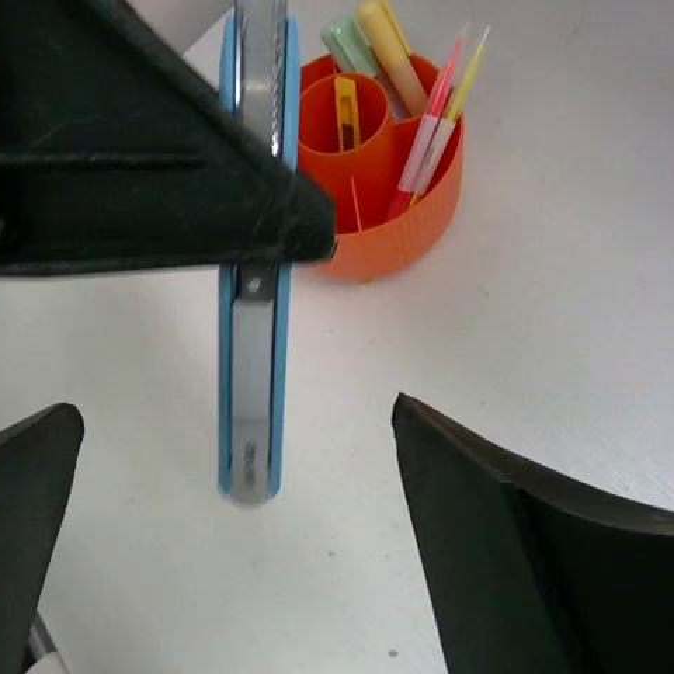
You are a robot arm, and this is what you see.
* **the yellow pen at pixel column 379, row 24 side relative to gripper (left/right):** right
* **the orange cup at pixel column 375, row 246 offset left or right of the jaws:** right by 85 millimetres
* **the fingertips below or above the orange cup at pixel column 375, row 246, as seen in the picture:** below
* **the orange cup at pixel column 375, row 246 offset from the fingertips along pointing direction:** 200 millimetres
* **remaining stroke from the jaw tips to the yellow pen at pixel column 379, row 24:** 293 millimetres
